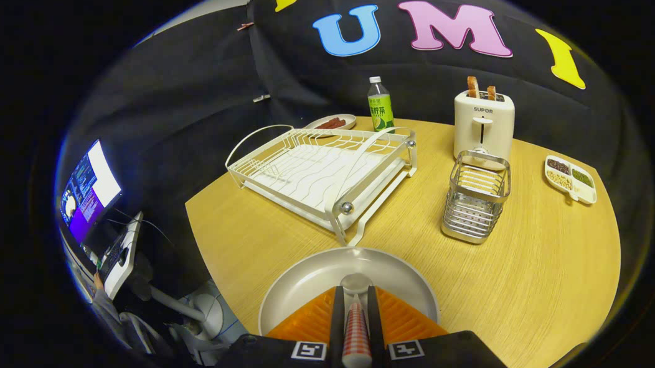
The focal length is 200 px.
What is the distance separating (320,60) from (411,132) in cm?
74.3

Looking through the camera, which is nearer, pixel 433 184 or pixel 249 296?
pixel 249 296

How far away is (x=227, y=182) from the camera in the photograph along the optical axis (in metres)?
0.632

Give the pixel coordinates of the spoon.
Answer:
[356,333]

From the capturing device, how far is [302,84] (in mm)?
967

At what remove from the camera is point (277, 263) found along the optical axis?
285 millimetres

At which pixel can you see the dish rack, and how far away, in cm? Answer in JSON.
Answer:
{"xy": [321, 169], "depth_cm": 47.4}

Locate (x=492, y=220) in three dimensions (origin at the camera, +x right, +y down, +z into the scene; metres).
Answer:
(0.189, 0.043, 0.175)

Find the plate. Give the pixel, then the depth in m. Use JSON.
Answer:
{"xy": [302, 280], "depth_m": 0.215}

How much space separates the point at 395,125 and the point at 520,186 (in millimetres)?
464

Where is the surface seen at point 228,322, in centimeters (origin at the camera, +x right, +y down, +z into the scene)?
(-61.9, 85.4, 79.1)

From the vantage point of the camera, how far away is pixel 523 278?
0.126 m

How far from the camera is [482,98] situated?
0.971 ft

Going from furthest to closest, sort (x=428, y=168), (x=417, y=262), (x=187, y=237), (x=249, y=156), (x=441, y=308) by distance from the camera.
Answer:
(x=187, y=237) → (x=249, y=156) → (x=428, y=168) → (x=417, y=262) → (x=441, y=308)

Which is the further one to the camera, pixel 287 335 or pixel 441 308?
pixel 441 308

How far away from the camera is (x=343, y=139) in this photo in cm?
61.2

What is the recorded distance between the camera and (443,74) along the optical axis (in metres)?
0.514

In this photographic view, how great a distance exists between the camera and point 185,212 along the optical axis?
36.59 inches

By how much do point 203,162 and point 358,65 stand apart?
94.0cm

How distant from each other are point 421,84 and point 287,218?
67.2 centimetres

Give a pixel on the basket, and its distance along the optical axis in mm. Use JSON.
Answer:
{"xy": [475, 204], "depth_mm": 187}
